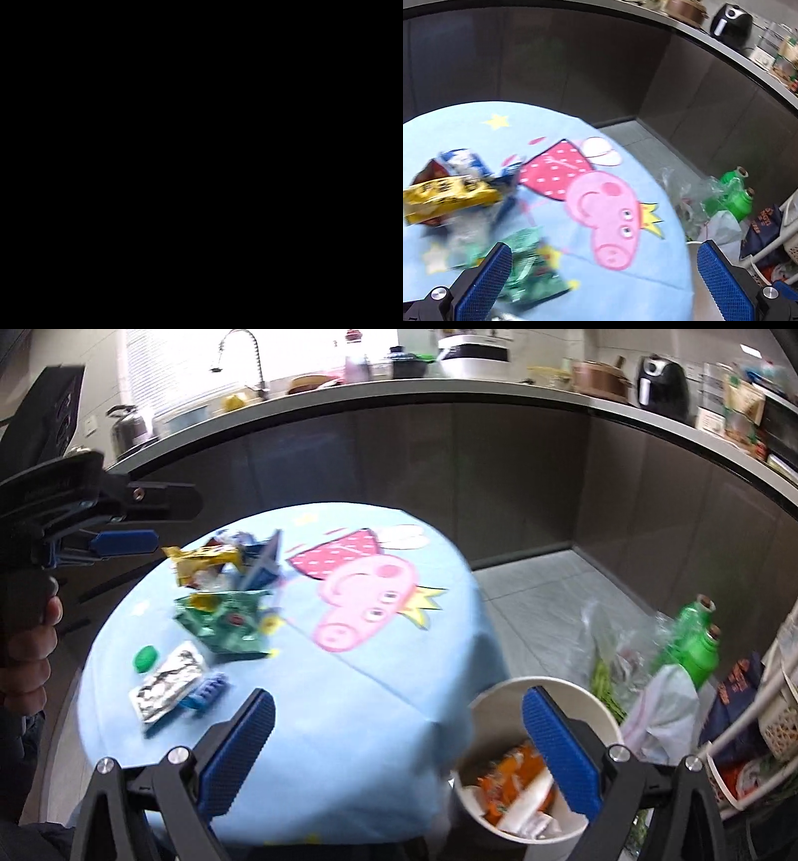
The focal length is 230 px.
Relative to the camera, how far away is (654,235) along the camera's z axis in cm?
30.3

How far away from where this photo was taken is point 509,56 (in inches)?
30.00

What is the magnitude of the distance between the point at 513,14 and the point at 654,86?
1.060 metres

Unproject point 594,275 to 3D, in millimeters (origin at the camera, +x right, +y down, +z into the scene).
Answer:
(-8, 130, 241)

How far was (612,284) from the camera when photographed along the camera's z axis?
237 mm

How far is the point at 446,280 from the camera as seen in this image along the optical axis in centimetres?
18.3

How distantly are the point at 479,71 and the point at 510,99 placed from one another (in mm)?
207

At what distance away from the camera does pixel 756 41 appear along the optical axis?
1172 mm

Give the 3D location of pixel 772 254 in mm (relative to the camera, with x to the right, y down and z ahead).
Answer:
(721, 373, 715)

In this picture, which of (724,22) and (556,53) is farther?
(724,22)

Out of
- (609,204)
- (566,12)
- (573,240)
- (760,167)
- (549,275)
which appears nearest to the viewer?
(549,275)

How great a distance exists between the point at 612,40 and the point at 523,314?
1126mm

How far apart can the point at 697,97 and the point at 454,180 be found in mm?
1352

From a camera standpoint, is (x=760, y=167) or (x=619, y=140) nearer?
(x=760, y=167)

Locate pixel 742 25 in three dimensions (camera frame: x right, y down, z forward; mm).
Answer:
(878, -881, 1092)

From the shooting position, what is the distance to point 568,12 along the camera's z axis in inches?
30.71

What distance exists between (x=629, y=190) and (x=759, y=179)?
1.136 metres

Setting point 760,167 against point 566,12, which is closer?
point 566,12

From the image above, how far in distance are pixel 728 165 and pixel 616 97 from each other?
78.6 cm

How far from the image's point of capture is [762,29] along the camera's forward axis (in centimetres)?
119.0

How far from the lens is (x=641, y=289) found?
240 millimetres

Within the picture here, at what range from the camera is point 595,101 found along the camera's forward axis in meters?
1.271

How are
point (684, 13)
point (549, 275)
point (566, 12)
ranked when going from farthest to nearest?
point (684, 13), point (566, 12), point (549, 275)
